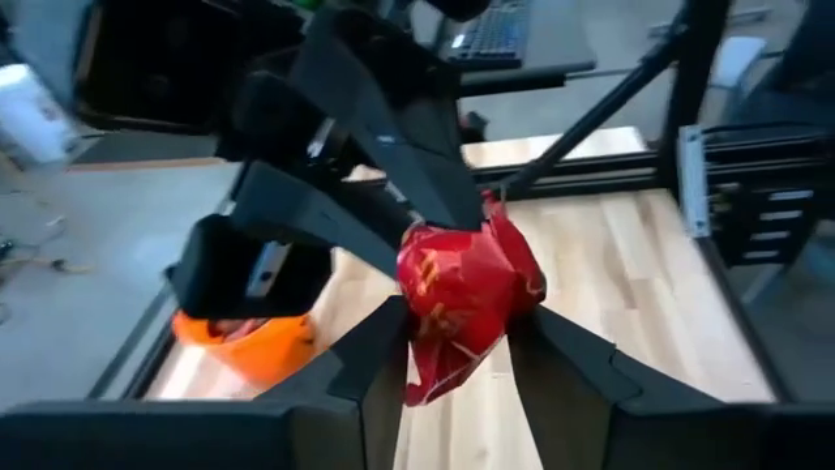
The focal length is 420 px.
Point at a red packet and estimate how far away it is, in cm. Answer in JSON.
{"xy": [471, 280], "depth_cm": 9.3}
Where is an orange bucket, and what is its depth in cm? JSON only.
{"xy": [274, 351], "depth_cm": 48.1}
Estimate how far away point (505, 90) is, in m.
0.938
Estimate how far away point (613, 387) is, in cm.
6.2
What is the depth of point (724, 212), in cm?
65.0
